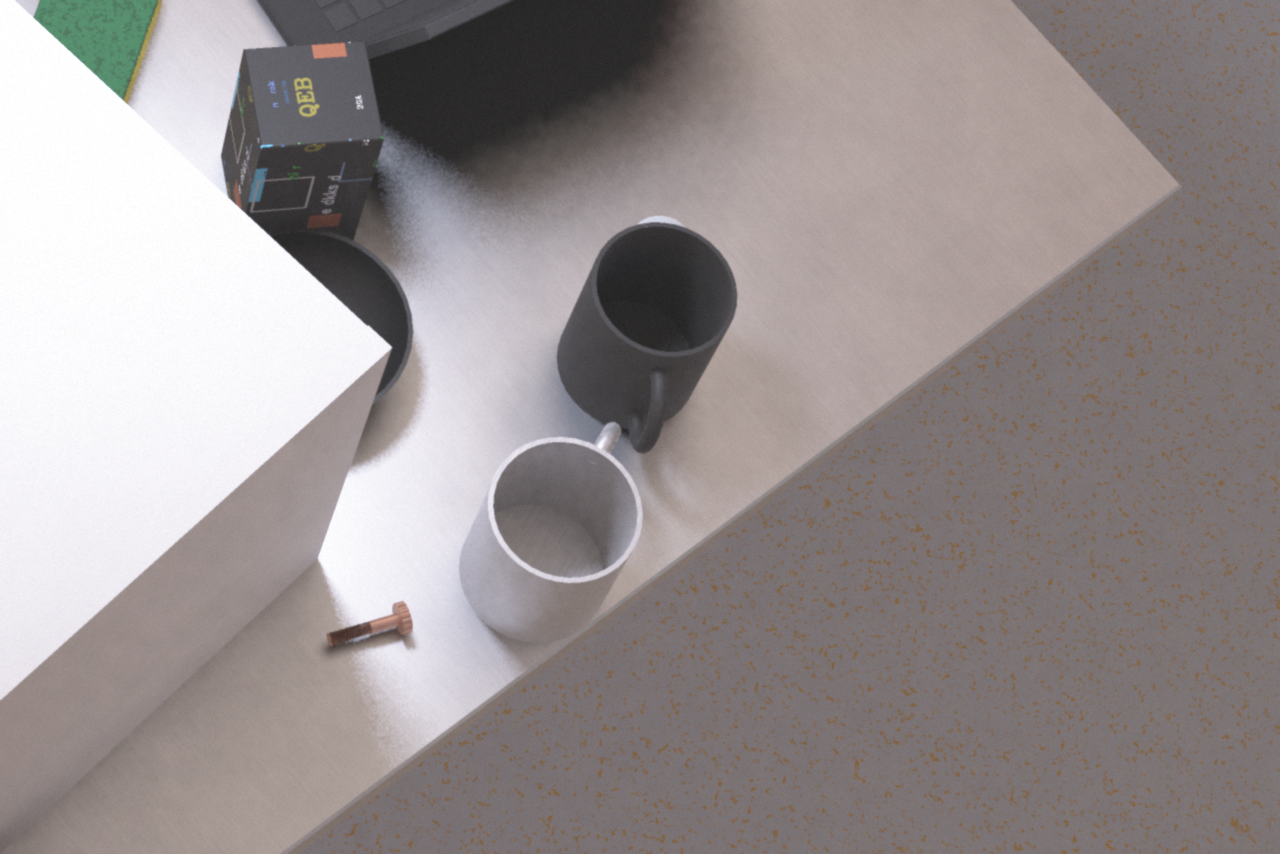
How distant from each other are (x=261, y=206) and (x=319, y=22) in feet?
0.56

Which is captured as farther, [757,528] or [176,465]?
[757,528]

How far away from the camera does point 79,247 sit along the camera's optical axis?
65.01 inches

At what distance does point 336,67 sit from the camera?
1.91m

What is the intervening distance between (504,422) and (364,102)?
218mm

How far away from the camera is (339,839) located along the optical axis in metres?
2.81

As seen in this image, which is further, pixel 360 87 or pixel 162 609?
pixel 360 87

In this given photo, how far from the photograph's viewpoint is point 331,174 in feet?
6.32

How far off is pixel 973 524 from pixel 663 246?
115.7cm

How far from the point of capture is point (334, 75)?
190.8 centimetres

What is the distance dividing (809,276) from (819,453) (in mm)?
122

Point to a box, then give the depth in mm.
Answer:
(303, 137), 1887 mm

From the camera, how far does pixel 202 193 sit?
1.68 m

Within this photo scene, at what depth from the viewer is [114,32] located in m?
1.99

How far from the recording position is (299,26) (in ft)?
6.74

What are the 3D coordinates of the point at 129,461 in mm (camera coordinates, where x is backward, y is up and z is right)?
(-1610, -17, -251)

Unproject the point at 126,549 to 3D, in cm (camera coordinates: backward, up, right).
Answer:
(-159.0, -6.0, -25.0)
